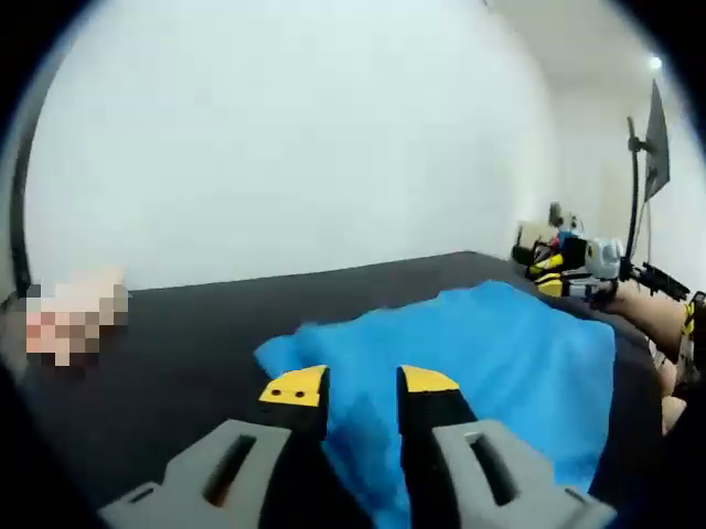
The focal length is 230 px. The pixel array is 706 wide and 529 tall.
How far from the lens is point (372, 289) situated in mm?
418

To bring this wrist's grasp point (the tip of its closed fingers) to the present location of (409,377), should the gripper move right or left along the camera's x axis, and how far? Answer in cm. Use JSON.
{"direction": "right", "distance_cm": 2.6}

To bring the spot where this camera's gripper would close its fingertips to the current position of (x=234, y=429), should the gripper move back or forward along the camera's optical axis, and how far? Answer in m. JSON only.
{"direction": "back", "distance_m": 0.073}

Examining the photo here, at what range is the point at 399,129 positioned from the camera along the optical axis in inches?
19.49

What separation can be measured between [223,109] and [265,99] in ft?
0.266

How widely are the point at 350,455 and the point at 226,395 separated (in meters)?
0.117

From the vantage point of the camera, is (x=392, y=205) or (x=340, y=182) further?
(x=392, y=205)

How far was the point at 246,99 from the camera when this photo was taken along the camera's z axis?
1.016 ft

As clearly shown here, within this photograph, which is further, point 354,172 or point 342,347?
point 354,172

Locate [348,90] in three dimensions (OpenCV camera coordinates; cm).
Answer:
(-2.1, -37.4, 40.0)

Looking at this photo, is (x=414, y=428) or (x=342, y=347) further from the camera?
(x=342, y=347)

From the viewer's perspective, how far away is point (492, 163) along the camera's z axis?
0.755 m

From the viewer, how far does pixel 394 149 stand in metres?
0.505

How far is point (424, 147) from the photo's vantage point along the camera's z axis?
549 mm

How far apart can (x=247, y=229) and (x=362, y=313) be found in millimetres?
258

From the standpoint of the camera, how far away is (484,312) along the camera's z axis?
305 millimetres

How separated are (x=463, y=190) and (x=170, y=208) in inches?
31.30

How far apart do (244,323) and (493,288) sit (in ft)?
1.341

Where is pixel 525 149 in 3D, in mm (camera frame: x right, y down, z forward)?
(935, -644, 928)

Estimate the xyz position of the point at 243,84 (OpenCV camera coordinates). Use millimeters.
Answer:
(-211, -333, 293)

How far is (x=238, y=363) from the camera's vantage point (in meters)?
0.200

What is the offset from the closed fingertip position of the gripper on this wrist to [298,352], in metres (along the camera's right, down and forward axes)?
(-0.056, 0.036, 0.090)

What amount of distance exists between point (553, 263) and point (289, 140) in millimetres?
703

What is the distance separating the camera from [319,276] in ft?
1.534

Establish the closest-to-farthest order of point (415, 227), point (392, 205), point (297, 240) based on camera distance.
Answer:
1. point (297, 240)
2. point (392, 205)
3. point (415, 227)

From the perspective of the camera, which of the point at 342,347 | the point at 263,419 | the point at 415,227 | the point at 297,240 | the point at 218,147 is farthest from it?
the point at 415,227

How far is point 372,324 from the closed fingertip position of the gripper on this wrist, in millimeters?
138
